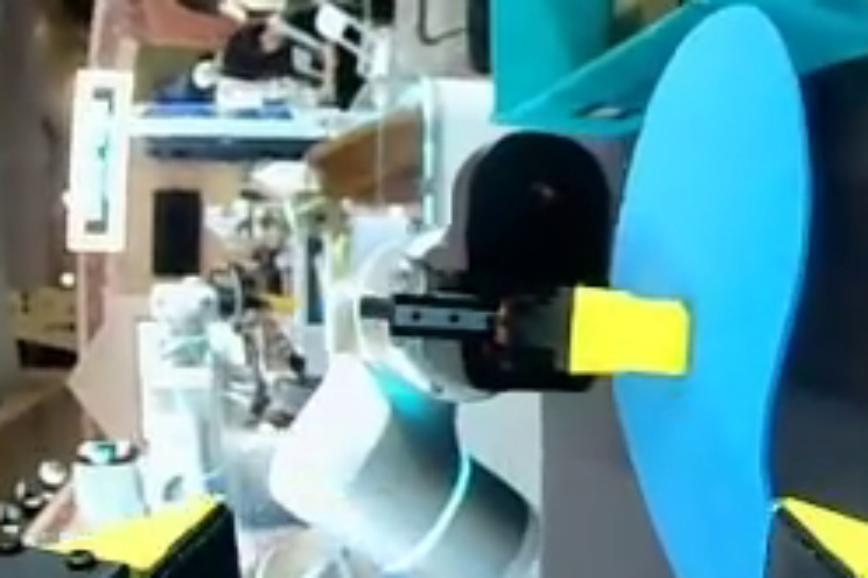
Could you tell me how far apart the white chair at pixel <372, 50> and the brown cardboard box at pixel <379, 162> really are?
2.784m
